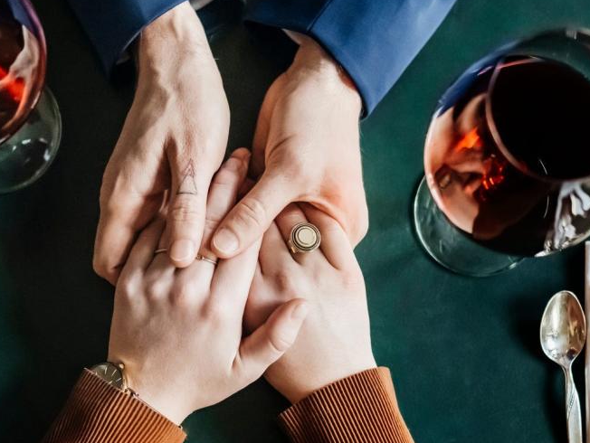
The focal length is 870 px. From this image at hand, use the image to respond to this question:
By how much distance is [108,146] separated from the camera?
0.67 m

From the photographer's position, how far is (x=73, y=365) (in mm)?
658

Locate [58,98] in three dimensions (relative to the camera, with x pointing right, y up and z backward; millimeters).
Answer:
(-186, 96, -672)

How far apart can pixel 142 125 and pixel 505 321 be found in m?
0.31

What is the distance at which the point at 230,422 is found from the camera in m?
0.66

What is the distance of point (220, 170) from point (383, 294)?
16 cm

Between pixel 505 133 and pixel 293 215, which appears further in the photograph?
pixel 293 215

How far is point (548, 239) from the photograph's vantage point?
0.55m

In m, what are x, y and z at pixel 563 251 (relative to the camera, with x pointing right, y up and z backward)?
(0.21, -0.02, -0.68)

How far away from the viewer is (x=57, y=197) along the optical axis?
0.66 m

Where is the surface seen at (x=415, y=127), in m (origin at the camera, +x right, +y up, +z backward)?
(0.09, 0.07, -0.69)

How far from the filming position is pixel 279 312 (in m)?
0.64

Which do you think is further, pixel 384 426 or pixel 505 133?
pixel 384 426

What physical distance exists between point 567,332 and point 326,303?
0.60 ft

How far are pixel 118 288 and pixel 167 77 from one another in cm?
16

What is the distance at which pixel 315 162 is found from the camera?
0.64 m

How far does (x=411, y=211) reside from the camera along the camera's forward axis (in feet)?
2.23

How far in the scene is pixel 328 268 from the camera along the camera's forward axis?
26.0 inches

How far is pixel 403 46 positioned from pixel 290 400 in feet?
0.91

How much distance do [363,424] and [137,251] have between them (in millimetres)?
208

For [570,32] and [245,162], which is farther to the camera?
[245,162]
